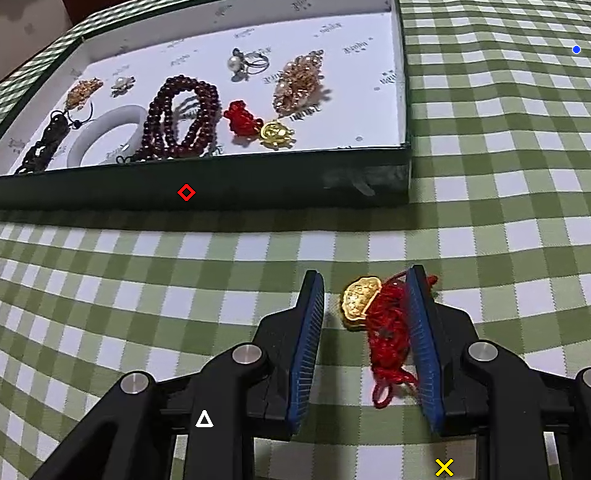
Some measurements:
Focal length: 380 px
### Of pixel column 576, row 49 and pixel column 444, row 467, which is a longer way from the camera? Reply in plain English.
Pixel column 576, row 49 is deeper.

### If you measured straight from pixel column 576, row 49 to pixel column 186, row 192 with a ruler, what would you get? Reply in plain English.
Close to 0.283 m.

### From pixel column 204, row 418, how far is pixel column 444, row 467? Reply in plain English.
About 0.083 m apart.

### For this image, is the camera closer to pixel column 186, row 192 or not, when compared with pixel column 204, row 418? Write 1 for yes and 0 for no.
0

